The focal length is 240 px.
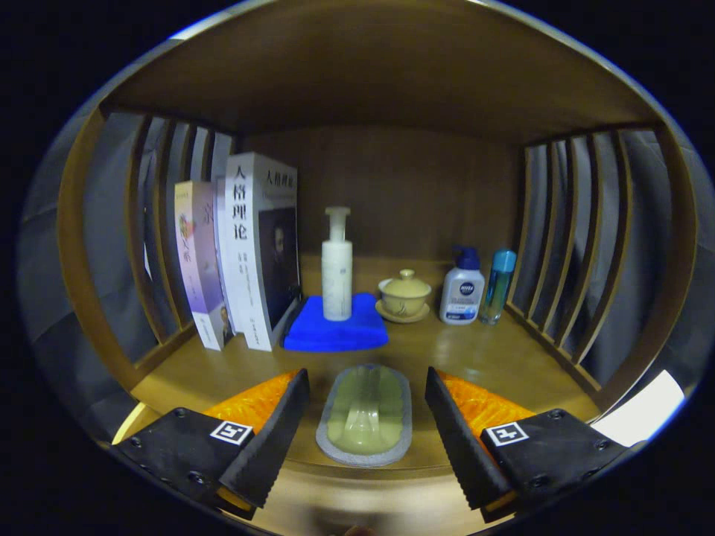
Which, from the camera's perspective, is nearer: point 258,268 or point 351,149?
point 258,268

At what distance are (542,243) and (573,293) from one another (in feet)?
0.365

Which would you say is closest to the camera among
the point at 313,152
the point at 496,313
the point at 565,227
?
the point at 565,227

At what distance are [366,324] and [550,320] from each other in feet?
0.904

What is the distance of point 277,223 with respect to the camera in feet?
1.013

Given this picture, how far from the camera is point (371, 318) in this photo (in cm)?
33.5

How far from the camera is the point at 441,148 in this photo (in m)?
0.355

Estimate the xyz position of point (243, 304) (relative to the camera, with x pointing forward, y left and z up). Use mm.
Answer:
(267, 136, -48)

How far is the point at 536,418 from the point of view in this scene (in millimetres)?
57

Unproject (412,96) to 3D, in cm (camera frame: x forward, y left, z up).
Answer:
(22.4, -6.3, 24.7)

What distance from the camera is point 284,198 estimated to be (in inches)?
12.60

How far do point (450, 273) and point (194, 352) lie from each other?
0.392m

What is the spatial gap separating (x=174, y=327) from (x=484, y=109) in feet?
1.761

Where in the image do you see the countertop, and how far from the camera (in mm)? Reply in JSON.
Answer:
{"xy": [488, 357], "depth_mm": 265}

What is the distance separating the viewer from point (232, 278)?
261mm

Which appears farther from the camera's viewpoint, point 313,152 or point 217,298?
point 313,152

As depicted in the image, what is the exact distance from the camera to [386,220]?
40.3 cm

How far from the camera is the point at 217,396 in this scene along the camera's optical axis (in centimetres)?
19.2
